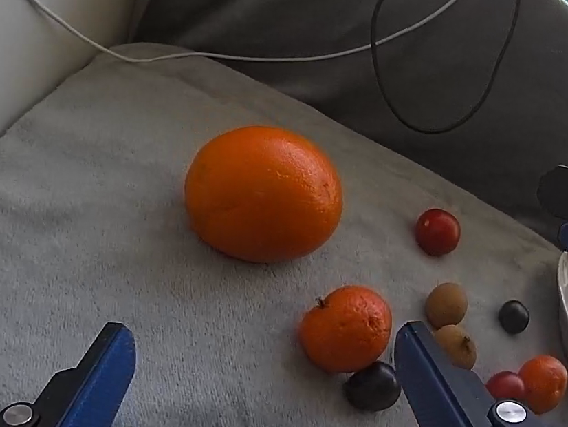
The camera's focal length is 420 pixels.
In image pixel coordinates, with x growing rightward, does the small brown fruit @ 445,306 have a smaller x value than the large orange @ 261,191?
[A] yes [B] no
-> [B] no
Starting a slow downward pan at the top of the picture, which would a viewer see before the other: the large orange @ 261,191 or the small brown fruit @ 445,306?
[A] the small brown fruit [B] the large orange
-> [B] the large orange
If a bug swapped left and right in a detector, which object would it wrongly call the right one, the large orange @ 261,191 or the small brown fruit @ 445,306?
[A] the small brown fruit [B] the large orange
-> [B] the large orange
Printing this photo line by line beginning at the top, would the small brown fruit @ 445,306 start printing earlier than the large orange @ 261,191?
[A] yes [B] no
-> [B] no
